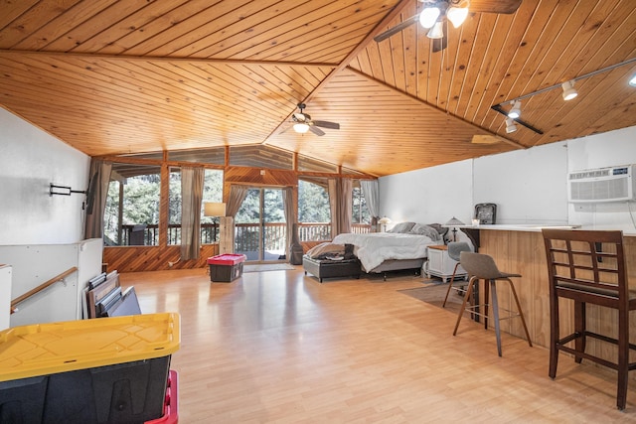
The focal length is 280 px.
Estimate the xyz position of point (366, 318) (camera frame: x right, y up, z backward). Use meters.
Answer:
(0.56, -1.23, -3.29)

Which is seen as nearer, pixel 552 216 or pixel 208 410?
pixel 208 410

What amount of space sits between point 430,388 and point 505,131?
4.05m

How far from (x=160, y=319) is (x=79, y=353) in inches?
12.6

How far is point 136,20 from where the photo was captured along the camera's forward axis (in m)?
2.02

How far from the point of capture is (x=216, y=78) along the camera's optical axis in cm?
324

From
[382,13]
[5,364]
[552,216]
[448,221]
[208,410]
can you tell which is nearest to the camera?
[5,364]

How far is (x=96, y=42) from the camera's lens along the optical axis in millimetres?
2240

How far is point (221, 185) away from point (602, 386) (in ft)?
22.4

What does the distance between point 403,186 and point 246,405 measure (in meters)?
6.80

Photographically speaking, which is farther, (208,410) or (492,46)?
(492,46)

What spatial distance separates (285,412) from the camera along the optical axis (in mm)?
1703

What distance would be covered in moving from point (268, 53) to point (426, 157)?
453 centimetres

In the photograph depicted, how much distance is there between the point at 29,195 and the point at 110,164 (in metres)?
2.82

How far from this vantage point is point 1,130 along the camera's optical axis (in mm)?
2961

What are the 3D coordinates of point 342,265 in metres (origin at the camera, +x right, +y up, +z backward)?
(0.45, -0.99, -5.24)

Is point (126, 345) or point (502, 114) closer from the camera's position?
point (126, 345)

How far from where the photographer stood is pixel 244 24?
2.19 metres

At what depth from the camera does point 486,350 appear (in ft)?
8.18

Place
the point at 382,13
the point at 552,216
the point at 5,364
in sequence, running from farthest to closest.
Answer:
the point at 552,216 > the point at 382,13 > the point at 5,364

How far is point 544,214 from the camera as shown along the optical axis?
15.2ft

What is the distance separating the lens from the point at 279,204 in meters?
7.47

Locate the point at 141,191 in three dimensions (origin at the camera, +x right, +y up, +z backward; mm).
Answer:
(-3959, 468, -6379)
